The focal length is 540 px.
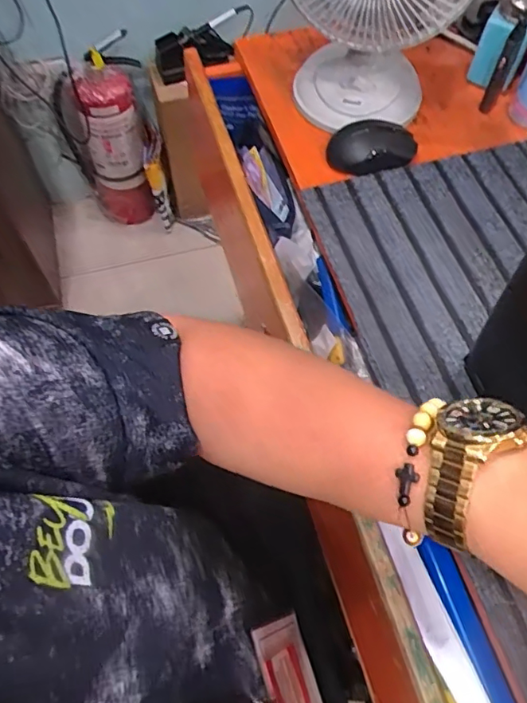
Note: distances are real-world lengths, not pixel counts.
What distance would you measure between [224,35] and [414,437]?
1.523m

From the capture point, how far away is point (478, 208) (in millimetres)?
598

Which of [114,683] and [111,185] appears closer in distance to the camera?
[114,683]

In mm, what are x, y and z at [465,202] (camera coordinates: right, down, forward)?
(224, -165, 602)

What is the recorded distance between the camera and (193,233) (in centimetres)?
172.1

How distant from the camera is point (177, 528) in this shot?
0.369m

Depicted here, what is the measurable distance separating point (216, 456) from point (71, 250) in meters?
1.540

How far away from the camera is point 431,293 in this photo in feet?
1.803

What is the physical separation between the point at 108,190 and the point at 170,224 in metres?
0.208

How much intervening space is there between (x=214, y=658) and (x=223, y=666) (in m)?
0.014

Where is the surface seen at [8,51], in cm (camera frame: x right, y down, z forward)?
(-61.4, -72.2, 130.9)

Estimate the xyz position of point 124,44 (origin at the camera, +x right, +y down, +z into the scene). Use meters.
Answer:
(-0.373, -0.824, 1.460)

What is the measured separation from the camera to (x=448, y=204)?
1.971 ft

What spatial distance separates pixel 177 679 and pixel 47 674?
0.349 ft

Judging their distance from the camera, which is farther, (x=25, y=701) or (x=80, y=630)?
(x=80, y=630)

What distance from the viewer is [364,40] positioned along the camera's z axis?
589mm

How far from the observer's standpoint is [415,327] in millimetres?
520

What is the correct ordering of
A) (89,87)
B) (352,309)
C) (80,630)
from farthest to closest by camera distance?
(89,87), (352,309), (80,630)

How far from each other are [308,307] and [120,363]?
40.5cm

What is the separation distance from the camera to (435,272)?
1.852 feet

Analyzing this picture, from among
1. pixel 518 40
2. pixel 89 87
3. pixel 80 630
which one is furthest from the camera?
pixel 89 87

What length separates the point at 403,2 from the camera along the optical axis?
53.8cm
